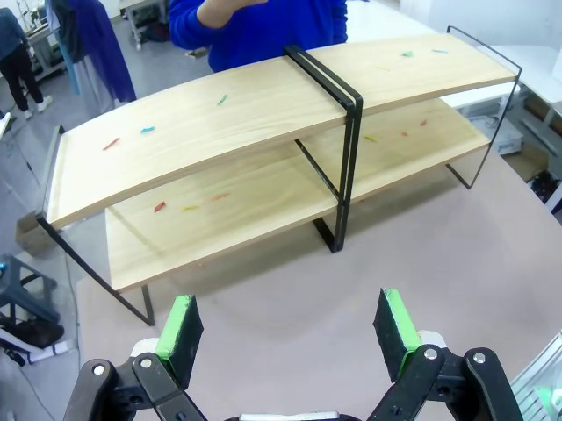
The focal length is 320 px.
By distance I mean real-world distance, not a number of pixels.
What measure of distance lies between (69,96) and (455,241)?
3.46m

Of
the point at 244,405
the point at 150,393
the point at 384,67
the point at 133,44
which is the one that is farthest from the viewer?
the point at 133,44

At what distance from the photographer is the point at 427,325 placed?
1.786 feet

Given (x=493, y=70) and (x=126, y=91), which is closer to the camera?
(x=493, y=70)

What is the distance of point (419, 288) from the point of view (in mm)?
591

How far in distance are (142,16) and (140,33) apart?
0.29 m

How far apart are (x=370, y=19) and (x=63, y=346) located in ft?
7.77

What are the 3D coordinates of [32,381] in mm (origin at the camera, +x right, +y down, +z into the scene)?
(-1376, 916, 1191)

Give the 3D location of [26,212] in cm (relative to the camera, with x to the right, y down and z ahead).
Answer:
(-177.7, -1.8, 172.6)

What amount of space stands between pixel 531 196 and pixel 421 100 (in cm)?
58.7

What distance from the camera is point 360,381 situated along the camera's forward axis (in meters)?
0.50

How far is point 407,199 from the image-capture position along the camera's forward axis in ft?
2.36

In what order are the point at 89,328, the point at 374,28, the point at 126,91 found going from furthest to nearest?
1. the point at 126,91
2. the point at 374,28
3. the point at 89,328

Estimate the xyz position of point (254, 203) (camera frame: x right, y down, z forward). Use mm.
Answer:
(-46, -21, 537)

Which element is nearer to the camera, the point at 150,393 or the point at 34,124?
the point at 150,393

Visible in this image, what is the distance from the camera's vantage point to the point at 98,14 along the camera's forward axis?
166.7cm

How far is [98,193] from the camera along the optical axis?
0.33 m

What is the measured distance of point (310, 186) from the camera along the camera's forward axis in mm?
551

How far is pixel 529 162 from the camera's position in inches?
69.58

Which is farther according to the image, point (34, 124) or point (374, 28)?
point (34, 124)

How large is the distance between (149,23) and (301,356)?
14.513ft

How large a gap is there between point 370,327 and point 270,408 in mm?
234

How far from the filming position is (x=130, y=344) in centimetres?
55.3
